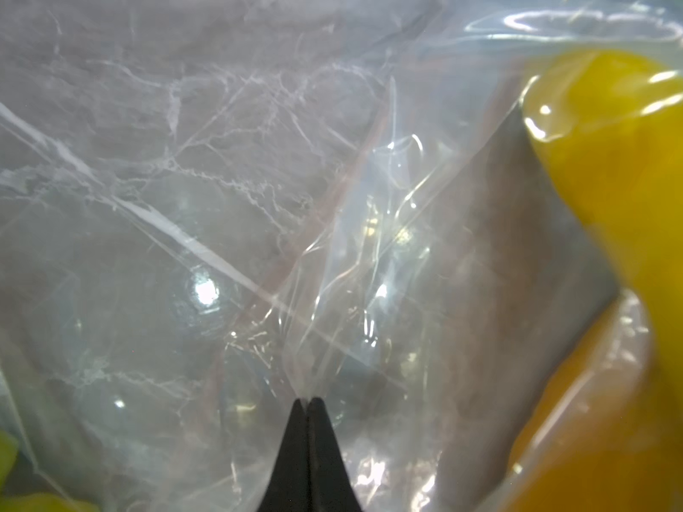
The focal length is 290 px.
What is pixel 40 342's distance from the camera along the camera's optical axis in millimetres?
105

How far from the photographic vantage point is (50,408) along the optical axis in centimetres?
10.5

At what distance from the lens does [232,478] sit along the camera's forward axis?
0.356ft

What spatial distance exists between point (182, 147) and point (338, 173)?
6.3cm

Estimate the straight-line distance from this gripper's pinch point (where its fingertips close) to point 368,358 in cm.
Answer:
2.8

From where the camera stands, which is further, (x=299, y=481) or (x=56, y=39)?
(x=56, y=39)

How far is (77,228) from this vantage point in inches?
4.17

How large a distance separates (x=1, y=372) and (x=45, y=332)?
0.081 feet

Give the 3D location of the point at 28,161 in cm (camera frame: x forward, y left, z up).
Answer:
(10.5, 13.0, 3.7)

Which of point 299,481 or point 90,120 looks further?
point 90,120

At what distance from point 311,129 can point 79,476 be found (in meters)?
0.160

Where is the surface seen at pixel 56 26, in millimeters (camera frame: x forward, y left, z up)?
(106, 119, 90)

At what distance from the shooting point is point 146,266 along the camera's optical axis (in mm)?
107

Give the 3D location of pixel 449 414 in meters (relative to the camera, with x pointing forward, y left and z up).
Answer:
(0.112, -0.039, -0.055)

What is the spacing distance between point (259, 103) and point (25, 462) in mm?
167

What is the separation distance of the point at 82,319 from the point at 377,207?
0.125 m

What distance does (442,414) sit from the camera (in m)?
0.112

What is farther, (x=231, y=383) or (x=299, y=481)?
(x=231, y=383)

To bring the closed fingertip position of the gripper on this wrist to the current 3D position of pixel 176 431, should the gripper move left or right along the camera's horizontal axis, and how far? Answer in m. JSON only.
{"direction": "left", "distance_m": 0.055}

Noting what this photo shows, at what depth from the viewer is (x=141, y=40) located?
0.107m

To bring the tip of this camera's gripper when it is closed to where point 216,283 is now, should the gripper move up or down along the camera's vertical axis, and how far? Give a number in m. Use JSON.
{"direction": "up", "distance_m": 0.039}

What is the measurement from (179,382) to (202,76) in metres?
0.115

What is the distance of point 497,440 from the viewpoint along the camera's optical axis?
4.42 inches

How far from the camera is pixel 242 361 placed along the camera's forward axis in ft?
0.357

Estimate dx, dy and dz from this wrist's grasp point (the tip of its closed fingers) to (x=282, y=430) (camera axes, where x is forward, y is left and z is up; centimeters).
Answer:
(1.4, 1.3, -1.4)
